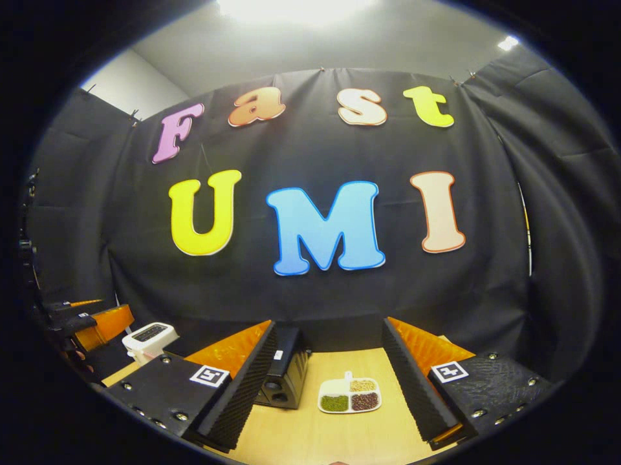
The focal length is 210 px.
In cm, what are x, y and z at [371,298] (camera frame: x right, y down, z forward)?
(18.4, 22.7, 58.1)

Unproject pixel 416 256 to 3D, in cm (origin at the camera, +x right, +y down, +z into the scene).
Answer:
(31.9, 8.0, 56.5)

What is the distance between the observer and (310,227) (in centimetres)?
59.7

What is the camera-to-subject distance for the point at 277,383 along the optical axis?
30.9cm

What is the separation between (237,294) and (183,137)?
0.74 meters

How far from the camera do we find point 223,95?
0.67 metres

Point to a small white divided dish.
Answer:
(350, 395)

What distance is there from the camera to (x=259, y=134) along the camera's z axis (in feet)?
2.06

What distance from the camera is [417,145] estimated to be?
1.879ft

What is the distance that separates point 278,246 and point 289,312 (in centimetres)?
24.1

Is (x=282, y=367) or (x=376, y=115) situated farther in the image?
(x=376, y=115)

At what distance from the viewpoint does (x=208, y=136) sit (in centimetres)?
65.1

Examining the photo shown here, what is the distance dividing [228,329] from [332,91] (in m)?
1.07

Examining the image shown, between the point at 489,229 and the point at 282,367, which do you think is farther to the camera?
the point at 489,229

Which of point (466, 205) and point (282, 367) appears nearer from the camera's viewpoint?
point (282, 367)

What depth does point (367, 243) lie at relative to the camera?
578mm

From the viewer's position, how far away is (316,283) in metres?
0.60

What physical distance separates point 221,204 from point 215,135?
1.051 ft
